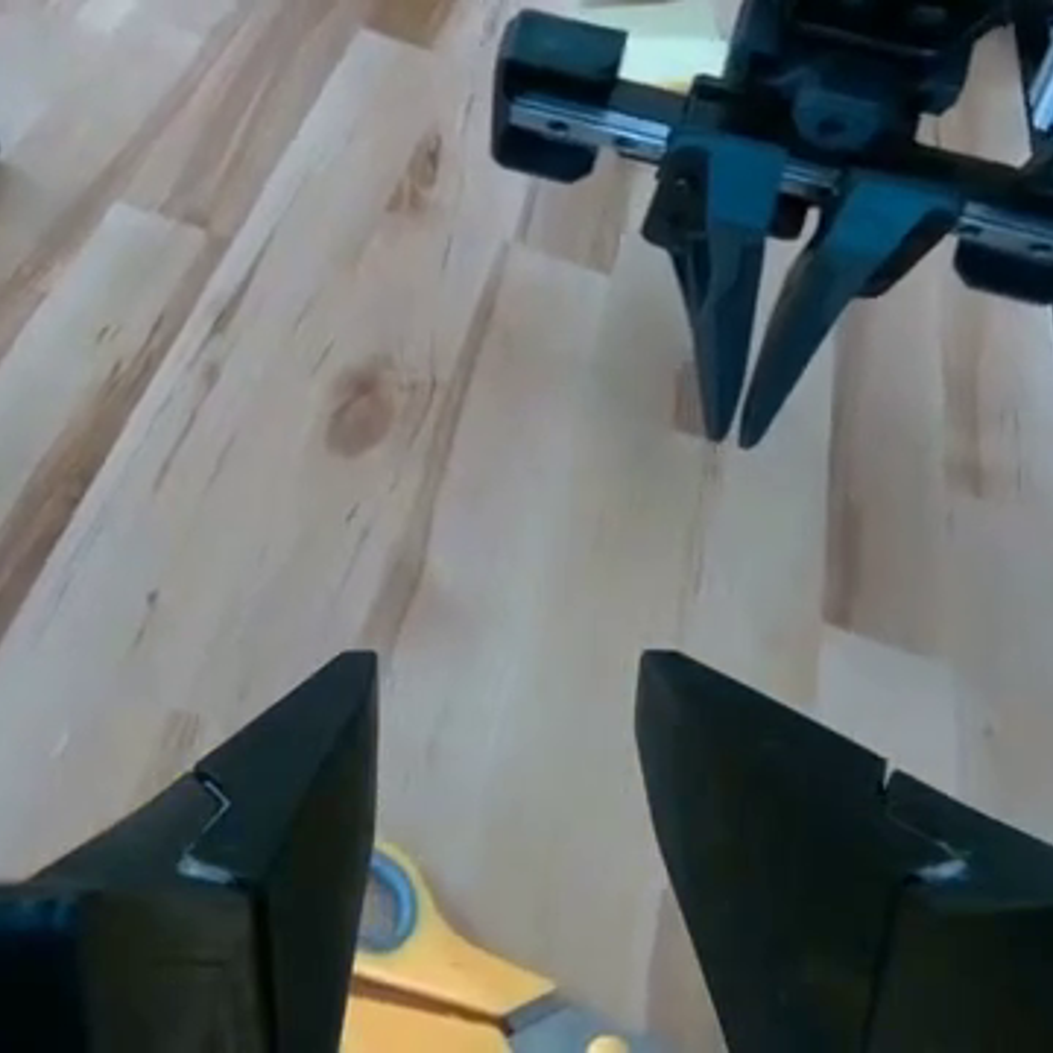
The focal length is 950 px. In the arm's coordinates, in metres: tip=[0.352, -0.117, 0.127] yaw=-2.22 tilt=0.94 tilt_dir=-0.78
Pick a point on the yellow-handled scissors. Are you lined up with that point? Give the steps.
Yellow-handled scissors: pixel (443, 998)
Spot straight below the gripper: (372, 938)
Error right in the image ≈ 0.016 m
Error up in the image ≈ -0.014 m
Image right, in the arm's axes = (cos(yaw), sin(yaw)) = (cos(-2.22), sin(-2.22)) = (-0.605, -0.797)
Image up, in the arm's axes = (-sin(yaw), cos(yaw)) = (0.797, -0.605)
Move = error right * image right + error up * image up = 0.016 * (-0.605, -0.797) + (-0.014) * (0.797, -0.605) = (-0.021, -0.004) m
Goal = tip + move = (0.352, -0.117) + (-0.021, -0.004) = (0.331, -0.121) m
Distance to move = sqrt((-0.021)^2 + (-0.004)^2) = 0.021 m
Lined up (within 0.02 m)? 0.021 >= 0.02, so no
